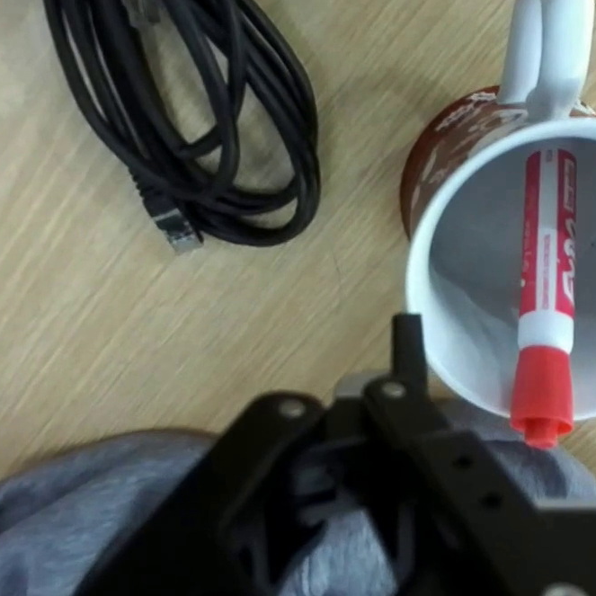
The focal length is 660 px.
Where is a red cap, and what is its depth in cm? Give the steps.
Location: (540, 397)
Edge pixels: (541, 346), (541, 448)
Size in pixels = 448 - 346 = 102 px
Actual size ~ 2.9 cm
Distance from the camera = focal length * actual size / size in pixels = 660 * 2.9 / 102 = 18.8 cm
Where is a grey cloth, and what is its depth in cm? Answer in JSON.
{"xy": [13, 547], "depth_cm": 27.0}
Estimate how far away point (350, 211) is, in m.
0.27
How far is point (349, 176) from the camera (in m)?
0.27
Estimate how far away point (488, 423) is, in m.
0.27
